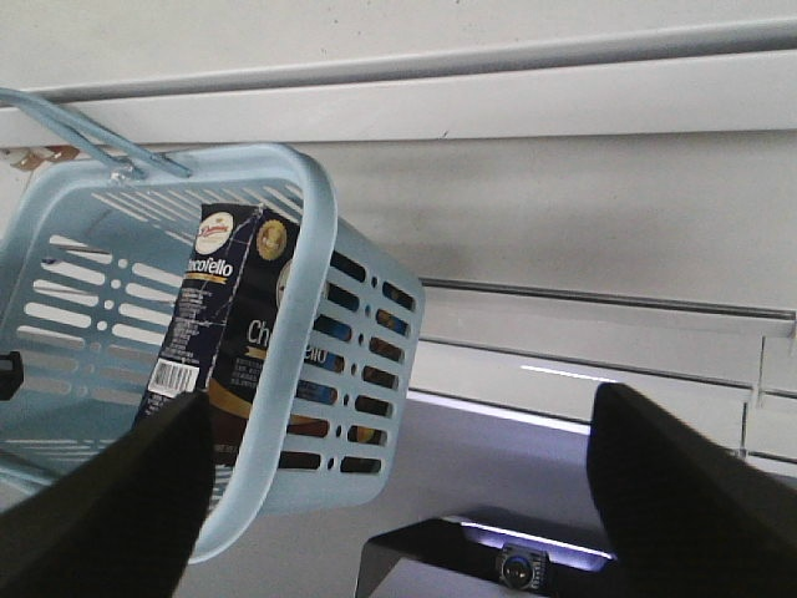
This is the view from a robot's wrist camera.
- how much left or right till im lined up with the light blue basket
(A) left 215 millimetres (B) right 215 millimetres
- (A)
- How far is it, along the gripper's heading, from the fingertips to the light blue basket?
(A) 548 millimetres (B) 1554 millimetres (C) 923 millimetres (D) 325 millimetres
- (D)
